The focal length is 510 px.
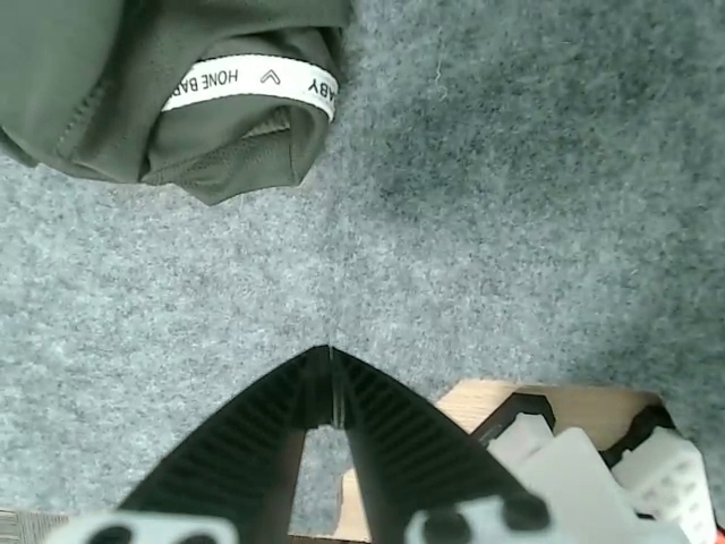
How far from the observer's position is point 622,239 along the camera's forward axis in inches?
6.82

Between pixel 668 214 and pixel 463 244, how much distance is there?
6.8 cm

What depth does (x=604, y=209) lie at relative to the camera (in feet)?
0.557

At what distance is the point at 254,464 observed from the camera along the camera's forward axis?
91mm

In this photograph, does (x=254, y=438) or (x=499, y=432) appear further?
(x=499, y=432)

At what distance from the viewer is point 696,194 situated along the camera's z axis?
6.64 inches

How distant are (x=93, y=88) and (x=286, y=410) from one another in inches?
3.59

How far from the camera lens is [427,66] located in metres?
0.154

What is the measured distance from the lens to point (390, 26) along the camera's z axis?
0.493 feet

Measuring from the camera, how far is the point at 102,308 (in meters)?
0.186

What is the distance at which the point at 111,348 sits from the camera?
0.632ft

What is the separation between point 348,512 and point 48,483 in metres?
0.128

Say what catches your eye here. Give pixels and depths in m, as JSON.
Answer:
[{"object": "dark green shirt", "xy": [171, 79], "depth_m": 0.141}]

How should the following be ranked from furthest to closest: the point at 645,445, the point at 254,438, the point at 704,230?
the point at 645,445 → the point at 704,230 → the point at 254,438

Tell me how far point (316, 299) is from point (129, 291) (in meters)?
0.067

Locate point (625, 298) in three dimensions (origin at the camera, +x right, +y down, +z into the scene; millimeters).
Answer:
(93, 9, 180)

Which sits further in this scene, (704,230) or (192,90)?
(704,230)

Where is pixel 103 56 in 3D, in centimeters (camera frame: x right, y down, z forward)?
(-6.1, -5.1, 12.1)
